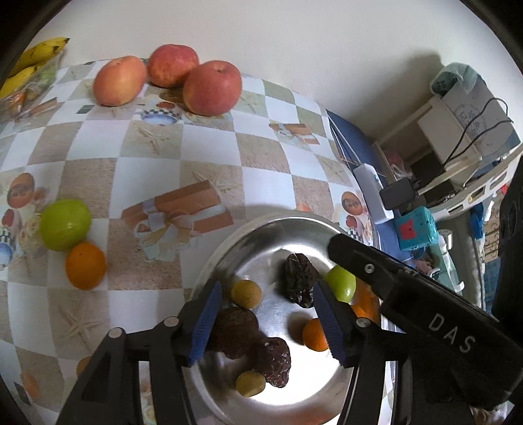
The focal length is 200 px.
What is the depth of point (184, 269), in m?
0.159
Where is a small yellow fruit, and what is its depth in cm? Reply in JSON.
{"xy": [245, 294], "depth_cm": 15.7}
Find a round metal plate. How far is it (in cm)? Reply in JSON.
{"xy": [255, 253], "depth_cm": 18.8}
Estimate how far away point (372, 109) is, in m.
0.422
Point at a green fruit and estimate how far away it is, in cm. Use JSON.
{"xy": [342, 280], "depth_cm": 19.7}
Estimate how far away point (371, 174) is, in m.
0.333
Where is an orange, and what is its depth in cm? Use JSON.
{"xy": [313, 335], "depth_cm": 16.8}
